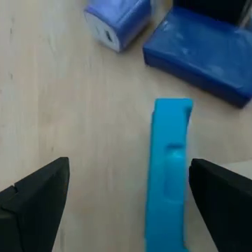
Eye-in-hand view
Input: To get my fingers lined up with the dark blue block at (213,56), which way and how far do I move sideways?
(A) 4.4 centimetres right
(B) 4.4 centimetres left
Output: A
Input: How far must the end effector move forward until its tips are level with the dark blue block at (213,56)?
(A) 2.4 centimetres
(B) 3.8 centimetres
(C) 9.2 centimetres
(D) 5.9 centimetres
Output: A
